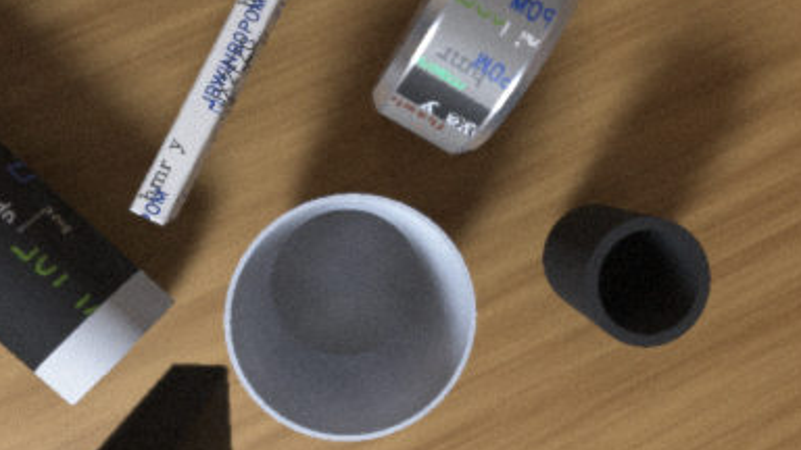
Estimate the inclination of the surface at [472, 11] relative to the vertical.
77°
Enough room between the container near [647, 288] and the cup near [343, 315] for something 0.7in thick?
yes
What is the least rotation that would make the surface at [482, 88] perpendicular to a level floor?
55°
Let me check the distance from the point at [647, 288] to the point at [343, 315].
4.2in
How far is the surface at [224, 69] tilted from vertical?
89°
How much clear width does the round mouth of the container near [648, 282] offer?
1.3in
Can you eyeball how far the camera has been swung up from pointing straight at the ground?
8°
